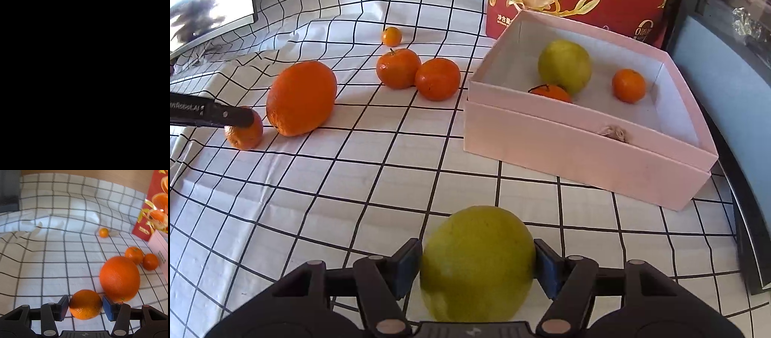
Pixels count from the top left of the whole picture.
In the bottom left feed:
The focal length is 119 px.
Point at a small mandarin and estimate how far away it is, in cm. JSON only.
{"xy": [85, 304], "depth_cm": 12.8}
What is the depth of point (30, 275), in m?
0.212
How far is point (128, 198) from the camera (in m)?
0.353
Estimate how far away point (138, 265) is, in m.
0.292
